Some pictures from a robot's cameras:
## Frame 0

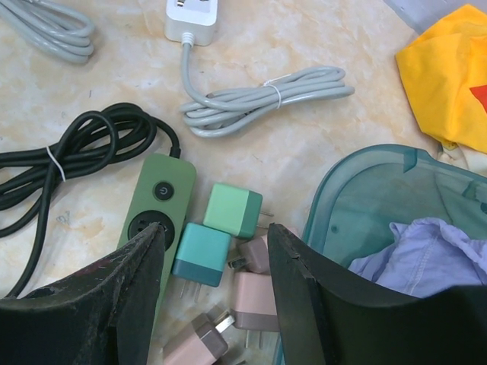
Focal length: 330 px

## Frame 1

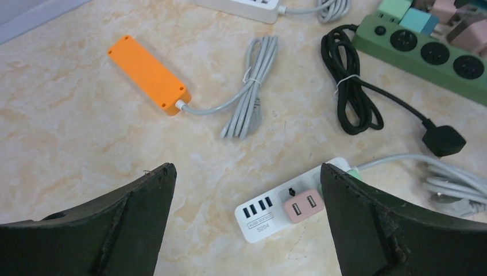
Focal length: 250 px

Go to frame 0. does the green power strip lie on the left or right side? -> Left.
